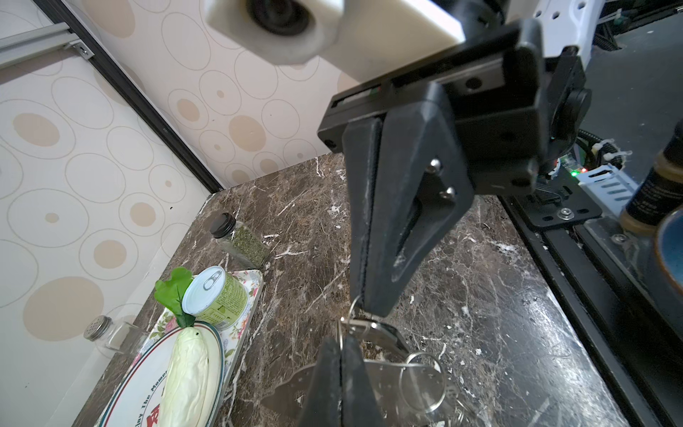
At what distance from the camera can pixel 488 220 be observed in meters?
0.331

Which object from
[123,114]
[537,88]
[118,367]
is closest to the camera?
[537,88]

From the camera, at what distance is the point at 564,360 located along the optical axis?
215mm

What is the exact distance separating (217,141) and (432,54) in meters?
0.736

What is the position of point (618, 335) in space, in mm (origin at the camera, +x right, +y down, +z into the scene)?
(249, 102, 212)

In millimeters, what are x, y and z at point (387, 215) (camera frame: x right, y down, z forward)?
(19, 1, 95)

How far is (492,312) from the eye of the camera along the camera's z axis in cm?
26.0

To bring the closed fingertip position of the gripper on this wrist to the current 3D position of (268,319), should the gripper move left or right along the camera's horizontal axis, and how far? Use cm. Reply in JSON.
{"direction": "left", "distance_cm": 10.8}

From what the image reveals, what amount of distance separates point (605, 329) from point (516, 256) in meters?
0.091

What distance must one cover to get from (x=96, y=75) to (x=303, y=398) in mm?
778

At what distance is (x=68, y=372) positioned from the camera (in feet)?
1.379

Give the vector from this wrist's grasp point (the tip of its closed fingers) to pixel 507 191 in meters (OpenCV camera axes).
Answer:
(0.082, -0.060, 0.021)

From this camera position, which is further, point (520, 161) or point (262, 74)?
point (262, 74)

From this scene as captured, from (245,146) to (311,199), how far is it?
12.94 inches

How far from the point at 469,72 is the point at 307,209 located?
43.0 cm

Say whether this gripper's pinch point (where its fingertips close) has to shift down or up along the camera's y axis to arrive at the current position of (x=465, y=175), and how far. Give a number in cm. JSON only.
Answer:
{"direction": "up", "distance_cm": 6.7}

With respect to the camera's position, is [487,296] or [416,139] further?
[487,296]

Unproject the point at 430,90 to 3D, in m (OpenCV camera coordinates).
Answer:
(0.035, -0.044, 0.091)

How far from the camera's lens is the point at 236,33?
70 mm

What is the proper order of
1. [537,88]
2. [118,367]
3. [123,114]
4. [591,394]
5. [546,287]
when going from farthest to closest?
1. [123,114]
2. [118,367]
3. [546,287]
4. [591,394]
5. [537,88]

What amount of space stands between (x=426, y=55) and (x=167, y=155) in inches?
31.15

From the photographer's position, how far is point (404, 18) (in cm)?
8.1

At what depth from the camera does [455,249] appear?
0.322 metres

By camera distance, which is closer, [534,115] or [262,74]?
[534,115]

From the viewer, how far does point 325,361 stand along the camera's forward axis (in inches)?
3.06

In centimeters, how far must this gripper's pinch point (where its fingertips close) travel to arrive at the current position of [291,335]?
26.9

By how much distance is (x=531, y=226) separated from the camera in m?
0.297
